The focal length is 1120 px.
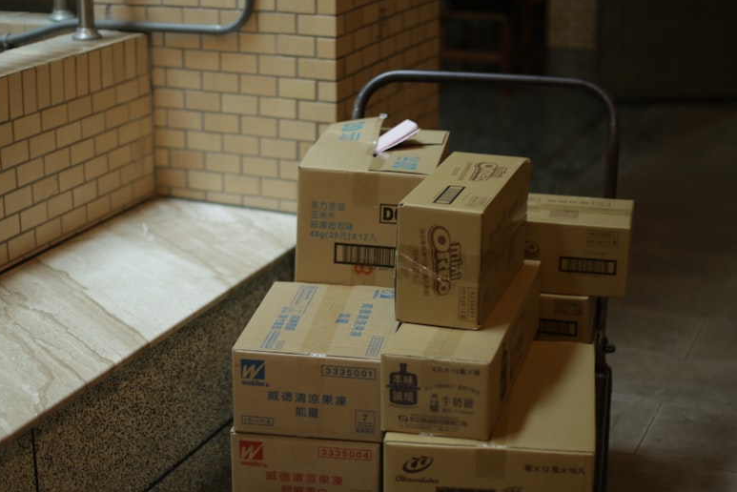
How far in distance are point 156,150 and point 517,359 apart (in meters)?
1.73

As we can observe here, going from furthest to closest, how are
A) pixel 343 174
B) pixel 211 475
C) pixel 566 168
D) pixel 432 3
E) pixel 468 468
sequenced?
1. pixel 566 168
2. pixel 432 3
3. pixel 211 475
4. pixel 343 174
5. pixel 468 468

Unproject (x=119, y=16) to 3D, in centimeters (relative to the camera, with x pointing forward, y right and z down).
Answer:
(353, -78, -72)

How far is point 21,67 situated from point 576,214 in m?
1.53

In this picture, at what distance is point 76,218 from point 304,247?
101 centimetres

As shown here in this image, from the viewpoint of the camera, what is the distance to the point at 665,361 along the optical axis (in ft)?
12.7

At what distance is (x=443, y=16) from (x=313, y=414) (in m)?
6.02

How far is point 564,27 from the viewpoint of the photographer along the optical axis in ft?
27.9

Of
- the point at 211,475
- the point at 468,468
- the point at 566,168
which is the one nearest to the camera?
the point at 468,468

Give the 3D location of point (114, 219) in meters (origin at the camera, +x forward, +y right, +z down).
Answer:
(3.48, -0.79, -0.08)

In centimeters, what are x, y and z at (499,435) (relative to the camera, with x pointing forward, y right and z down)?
(214, 25, 36)

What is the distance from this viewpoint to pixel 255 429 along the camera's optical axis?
7.54ft

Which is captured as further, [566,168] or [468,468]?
[566,168]

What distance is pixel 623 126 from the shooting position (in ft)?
22.6

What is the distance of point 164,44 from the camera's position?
3.51 metres

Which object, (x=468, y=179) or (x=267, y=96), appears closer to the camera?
(x=468, y=179)

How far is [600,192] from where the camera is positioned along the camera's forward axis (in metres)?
5.50

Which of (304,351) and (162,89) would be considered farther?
(162,89)

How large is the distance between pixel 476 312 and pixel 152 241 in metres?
1.41

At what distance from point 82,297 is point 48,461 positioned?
0.58 metres

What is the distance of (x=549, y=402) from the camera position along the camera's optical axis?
2.24 m

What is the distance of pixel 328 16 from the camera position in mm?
3293

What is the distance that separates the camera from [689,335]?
406cm
